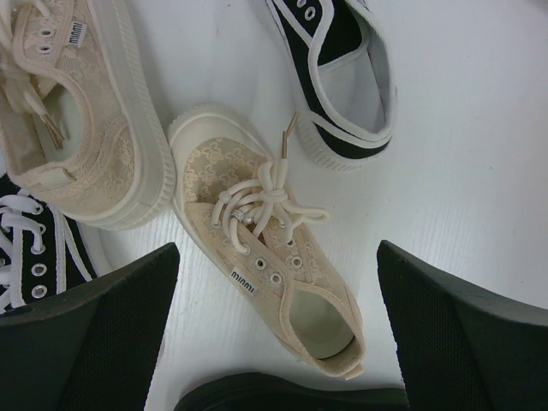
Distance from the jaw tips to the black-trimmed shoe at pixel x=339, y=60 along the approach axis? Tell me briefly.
Close to 0.189 m.
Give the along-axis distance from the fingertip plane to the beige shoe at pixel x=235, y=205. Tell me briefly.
Estimated 0.082 m.
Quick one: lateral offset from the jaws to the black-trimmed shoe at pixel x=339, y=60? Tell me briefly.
Maybe 0.052 m right.
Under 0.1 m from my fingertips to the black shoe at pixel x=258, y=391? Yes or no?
no
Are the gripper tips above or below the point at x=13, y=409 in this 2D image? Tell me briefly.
The gripper tips appear above the point at x=13, y=409 in the 2D image.
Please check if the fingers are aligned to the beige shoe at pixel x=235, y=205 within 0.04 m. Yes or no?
no
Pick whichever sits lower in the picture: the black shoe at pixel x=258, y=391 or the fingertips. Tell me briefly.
In the picture, the black shoe at pixel x=258, y=391 appears lower than the fingertips.
